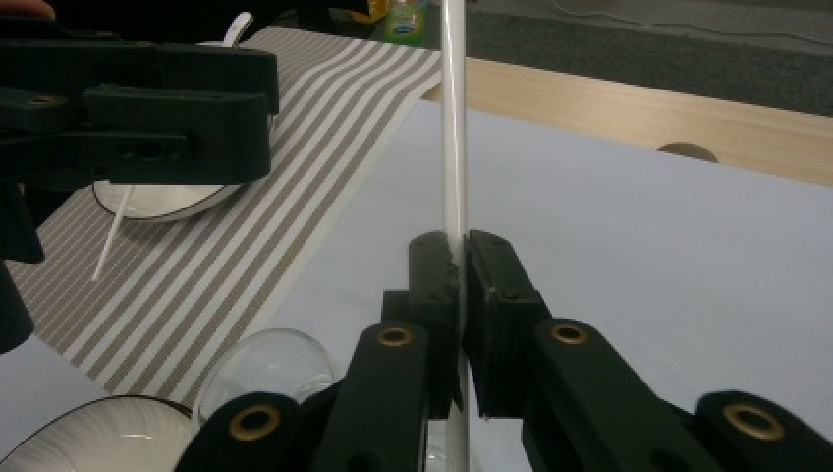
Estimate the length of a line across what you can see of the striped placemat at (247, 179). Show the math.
True size ≈ 44.4 cm
Opposite edges: (71, 361), (380, 43)
Apparent size = √((380 - 71)² + (361 - 43)²) = 443 px
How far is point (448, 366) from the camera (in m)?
0.078
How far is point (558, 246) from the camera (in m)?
0.307
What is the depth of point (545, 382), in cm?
6.5
